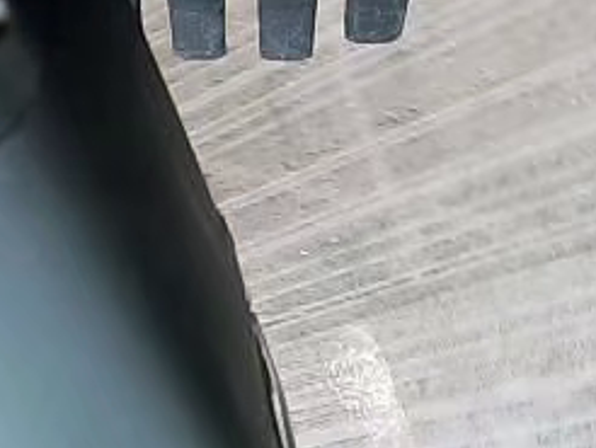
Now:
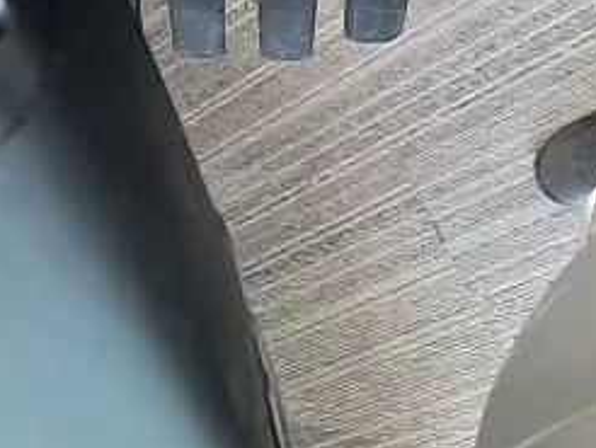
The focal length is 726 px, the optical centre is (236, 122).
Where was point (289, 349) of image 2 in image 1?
out of view
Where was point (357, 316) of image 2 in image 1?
out of view
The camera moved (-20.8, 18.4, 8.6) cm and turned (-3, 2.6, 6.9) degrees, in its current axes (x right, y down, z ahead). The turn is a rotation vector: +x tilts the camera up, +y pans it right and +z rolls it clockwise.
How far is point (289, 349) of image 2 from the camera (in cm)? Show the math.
Same point in image 1: out of view, so can't triangulate
Depth ≈ 68.4 cm
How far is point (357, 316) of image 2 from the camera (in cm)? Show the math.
Same point in image 1: out of view, so can't triangulate
Depth ≈ 65.5 cm
